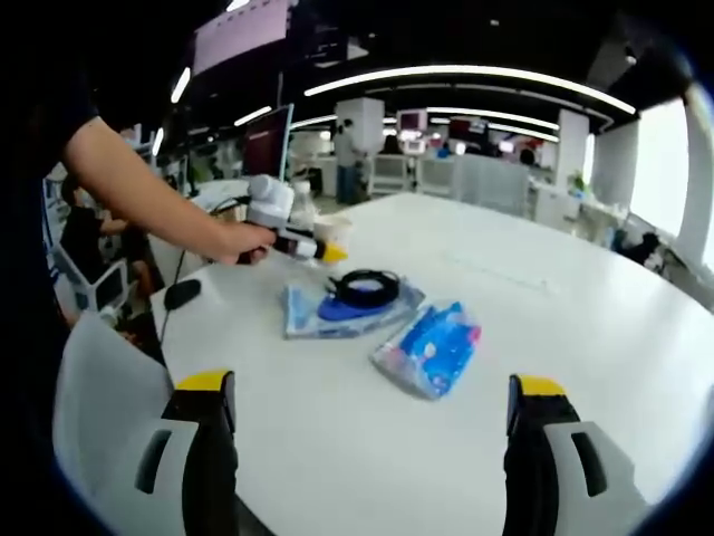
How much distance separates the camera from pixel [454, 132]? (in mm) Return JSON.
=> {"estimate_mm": 2821}
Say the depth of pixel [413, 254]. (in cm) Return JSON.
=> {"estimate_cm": 54.8}
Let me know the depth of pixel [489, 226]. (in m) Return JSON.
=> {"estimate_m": 0.741}
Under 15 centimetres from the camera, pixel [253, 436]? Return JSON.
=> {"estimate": false}
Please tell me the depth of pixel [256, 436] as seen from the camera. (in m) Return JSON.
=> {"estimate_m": 0.186}
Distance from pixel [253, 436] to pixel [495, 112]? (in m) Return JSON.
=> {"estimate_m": 6.353}
